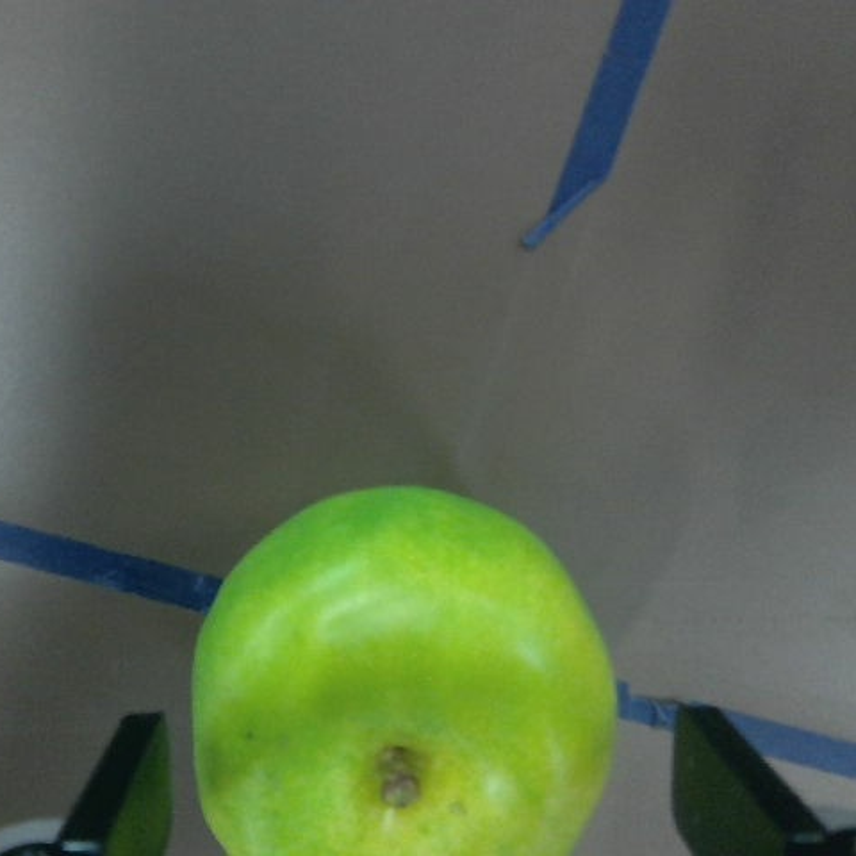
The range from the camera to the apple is fourteen centimetres.
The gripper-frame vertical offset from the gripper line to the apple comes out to two centimetres up.
